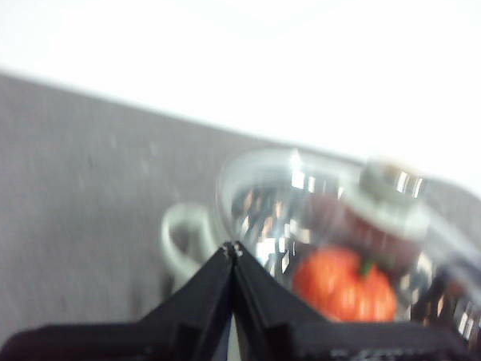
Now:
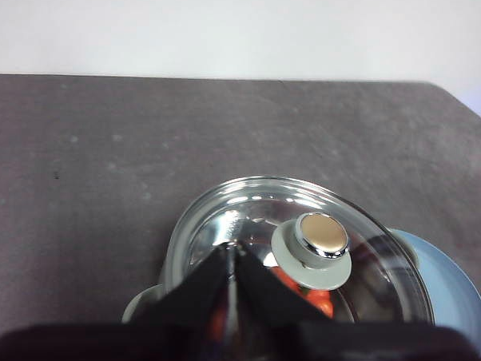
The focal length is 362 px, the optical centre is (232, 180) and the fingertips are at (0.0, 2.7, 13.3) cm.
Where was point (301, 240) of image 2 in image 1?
[377, 175]
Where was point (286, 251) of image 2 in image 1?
[357, 191]
